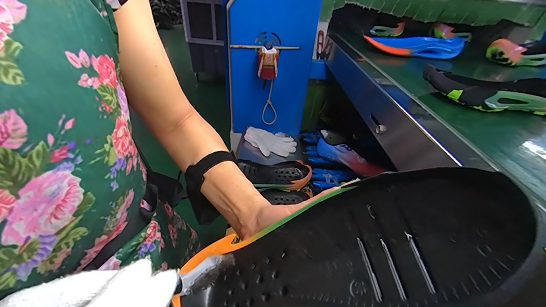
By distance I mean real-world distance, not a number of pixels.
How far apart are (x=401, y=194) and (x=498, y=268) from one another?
65 millimetres

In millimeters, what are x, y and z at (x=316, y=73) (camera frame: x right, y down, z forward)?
(156, -287, 842)

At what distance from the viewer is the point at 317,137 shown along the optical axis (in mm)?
1022

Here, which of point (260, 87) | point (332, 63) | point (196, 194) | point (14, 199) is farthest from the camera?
point (260, 87)

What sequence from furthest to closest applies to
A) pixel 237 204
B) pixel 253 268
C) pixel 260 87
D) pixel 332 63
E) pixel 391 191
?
pixel 260 87, pixel 332 63, pixel 237 204, pixel 253 268, pixel 391 191

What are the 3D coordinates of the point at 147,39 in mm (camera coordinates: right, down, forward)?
(-129, -117, 241)

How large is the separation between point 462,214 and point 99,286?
22.2 cm

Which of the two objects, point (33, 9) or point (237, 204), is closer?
point (33, 9)

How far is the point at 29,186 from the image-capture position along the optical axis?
0.129m

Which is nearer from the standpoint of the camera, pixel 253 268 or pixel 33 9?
pixel 33 9

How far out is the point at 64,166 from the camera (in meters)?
0.144

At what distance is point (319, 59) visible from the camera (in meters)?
0.844

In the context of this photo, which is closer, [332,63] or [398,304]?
[398,304]

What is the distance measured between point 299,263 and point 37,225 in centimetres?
17.4

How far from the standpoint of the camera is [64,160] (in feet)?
0.470

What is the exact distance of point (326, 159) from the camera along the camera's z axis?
916mm

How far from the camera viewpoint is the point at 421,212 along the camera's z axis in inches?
6.12

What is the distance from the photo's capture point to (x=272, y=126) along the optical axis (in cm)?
95.2

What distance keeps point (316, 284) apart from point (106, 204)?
0.171 metres

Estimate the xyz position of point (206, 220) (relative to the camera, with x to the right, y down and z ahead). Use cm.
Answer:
(-9.5, 9.6, 33.9)

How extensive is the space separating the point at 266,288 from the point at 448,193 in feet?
0.489

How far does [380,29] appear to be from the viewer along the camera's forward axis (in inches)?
34.14

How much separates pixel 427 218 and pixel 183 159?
0.971ft
